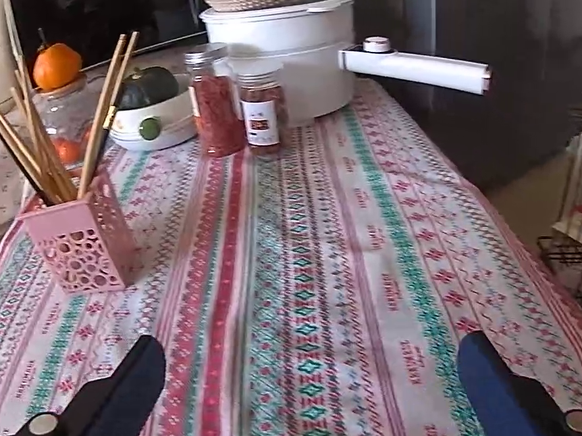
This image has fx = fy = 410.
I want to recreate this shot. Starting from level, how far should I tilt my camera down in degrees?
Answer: 34
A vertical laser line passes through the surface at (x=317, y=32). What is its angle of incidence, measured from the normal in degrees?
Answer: 81
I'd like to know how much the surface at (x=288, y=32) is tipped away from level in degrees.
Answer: 86
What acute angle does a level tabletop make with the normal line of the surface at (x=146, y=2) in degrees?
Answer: 4
